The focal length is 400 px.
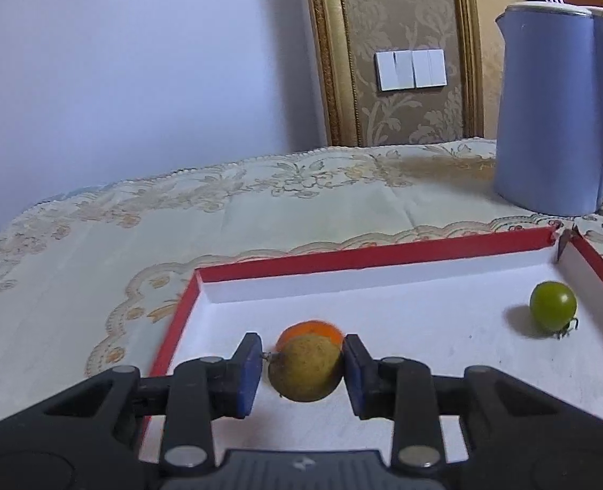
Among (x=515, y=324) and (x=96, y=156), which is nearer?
(x=515, y=324)

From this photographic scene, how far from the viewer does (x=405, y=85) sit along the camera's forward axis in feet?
2.752

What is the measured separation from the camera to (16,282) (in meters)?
0.409

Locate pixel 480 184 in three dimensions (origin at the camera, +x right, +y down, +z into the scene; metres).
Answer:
(0.226, -0.077, 0.464)

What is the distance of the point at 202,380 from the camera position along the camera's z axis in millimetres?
89

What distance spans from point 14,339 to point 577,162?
606 millimetres

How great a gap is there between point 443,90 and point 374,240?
659 millimetres

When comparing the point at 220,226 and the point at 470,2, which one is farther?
the point at 470,2

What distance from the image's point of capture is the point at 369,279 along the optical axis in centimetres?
31.0

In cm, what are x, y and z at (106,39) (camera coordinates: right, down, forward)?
(-45.2, -47.3, 75.2)

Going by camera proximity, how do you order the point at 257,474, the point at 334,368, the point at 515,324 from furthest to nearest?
the point at 515,324 → the point at 334,368 → the point at 257,474

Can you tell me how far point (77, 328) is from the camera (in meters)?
0.319

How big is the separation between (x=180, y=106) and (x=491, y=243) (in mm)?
782

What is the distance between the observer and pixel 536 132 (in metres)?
0.356

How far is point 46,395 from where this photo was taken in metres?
0.247

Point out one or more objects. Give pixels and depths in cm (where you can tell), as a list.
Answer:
- green tomato (553, 307): 22.4 cm
- longan (306, 367): 12.9 cm
- orange (308, 331)

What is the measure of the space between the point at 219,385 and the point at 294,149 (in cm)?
90.3

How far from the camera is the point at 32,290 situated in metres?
0.387
